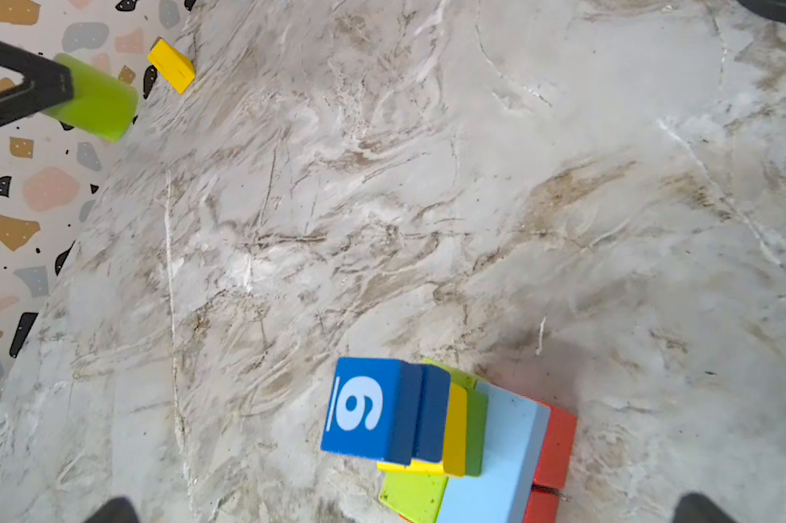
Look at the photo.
Operator: Which side of the lime green cylinder at pixel (104, 104) needs a block so the dark blue numbered cube at pixel (378, 386) can't slide sideways into it, right or left, from the camera's view?
(1) right
(2) left
Robot: 1
Operator: Which horizontal direction in the image must a gripper holding the dark blue numbered cube at pixel (378, 386) go to deliver it to the lime green cylinder at pixel (104, 104), right or left?
(1) left
(2) right
Robot: 1
Operator: Suppose a person claims the dark blue numbered cube at pixel (378, 386) is farther from the lens than the lime green cylinder at pixel (104, 104). Is that person wrong or right?
(1) wrong
(2) right
Robot: 1
Operator: When painting this scene from back to front, would the lime green cylinder at pixel (104, 104) be painted before the dark blue numbered cube at pixel (378, 386)?
(1) yes
(2) no
Robot: 1
